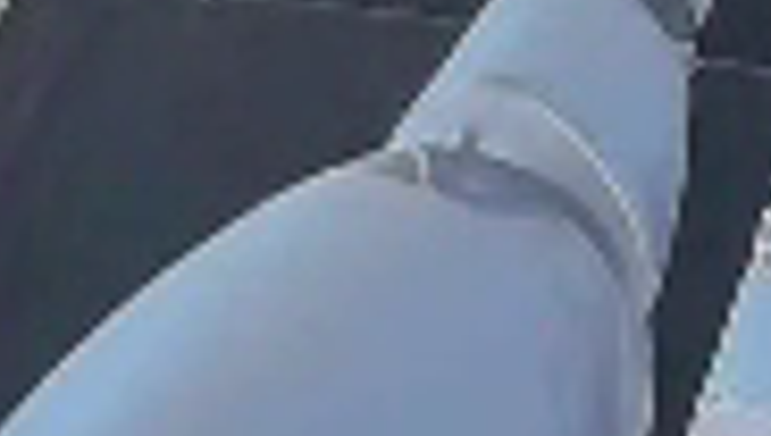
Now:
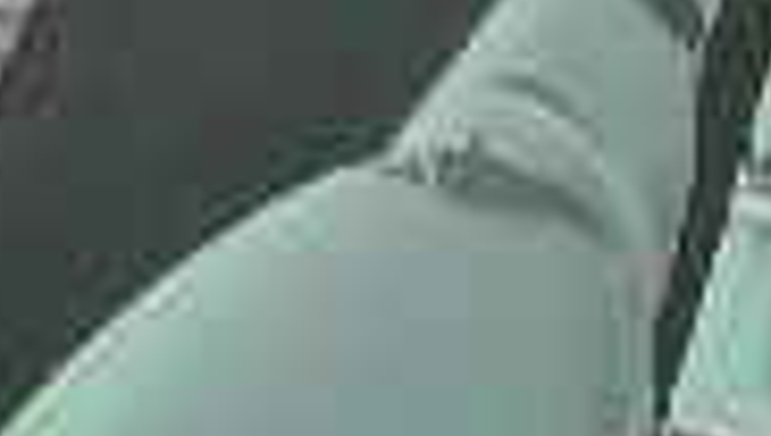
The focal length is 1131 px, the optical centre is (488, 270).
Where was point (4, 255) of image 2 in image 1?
out of view
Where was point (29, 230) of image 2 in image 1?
out of view
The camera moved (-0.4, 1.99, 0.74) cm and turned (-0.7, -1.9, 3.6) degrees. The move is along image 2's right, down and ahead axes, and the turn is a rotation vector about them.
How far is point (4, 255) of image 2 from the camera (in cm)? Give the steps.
In image 1: out of view, so can't triangulate
Depth by eye ≈ 102.6 cm
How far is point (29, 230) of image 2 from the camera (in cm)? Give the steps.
In image 1: out of view, so can't triangulate
Depth by eye ≈ 102.0 cm
